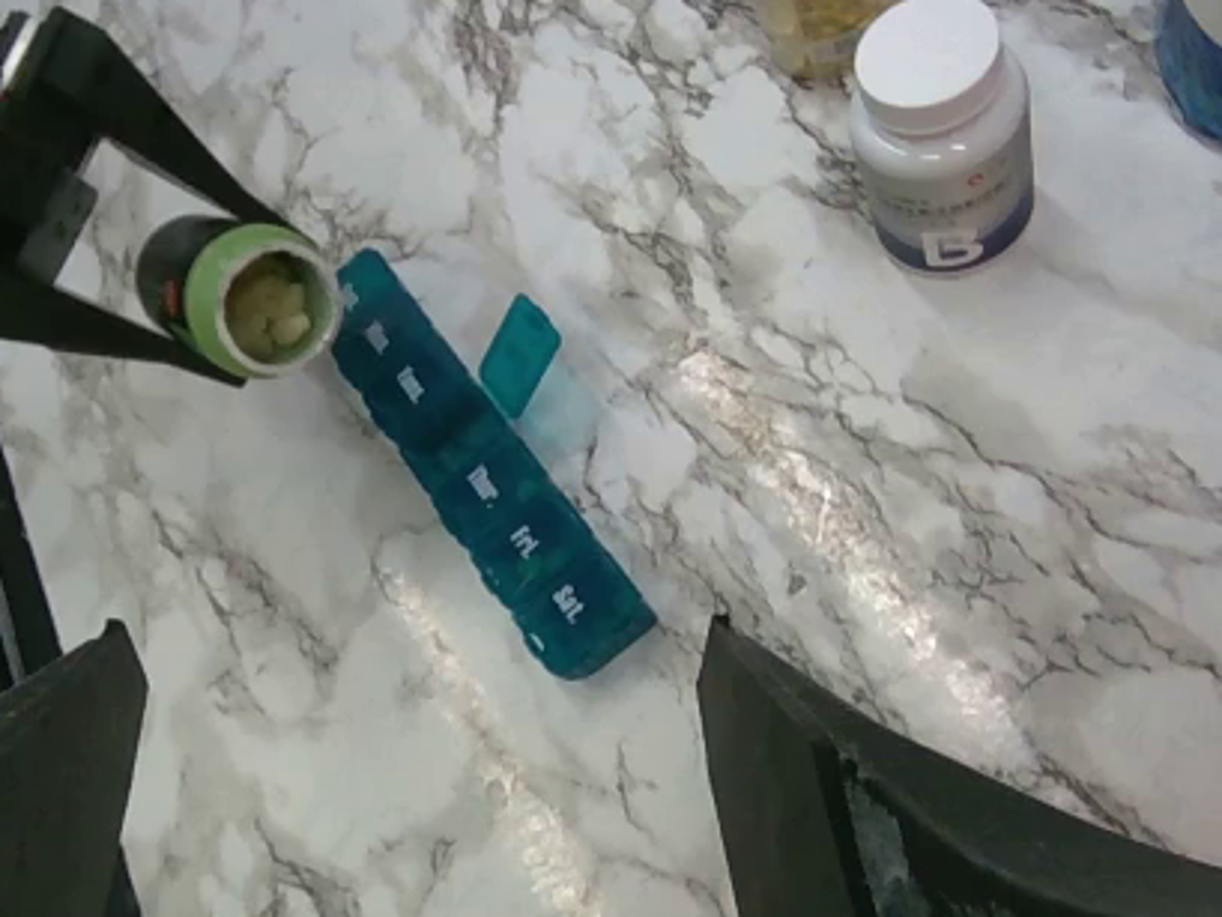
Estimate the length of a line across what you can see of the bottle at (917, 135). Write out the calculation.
True size ≈ 4.8 cm
Endpoints: (852, 138), (1028, 130)
Apparent size = √((1028 - 852)² + (138 - 130)²) = 176 px
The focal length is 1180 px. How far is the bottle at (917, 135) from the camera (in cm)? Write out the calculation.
Distance from the camera = focal length × true size / apparent size = 1180 × 4.8 / 176 = 32.2 cm
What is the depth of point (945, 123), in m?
0.325
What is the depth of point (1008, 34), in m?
0.412
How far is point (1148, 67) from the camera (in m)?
0.385
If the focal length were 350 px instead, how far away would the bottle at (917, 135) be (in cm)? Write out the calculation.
Distance from the camera = focal length × true size / apparent size = 350 × 4.8 / 176 = 9.5 cm
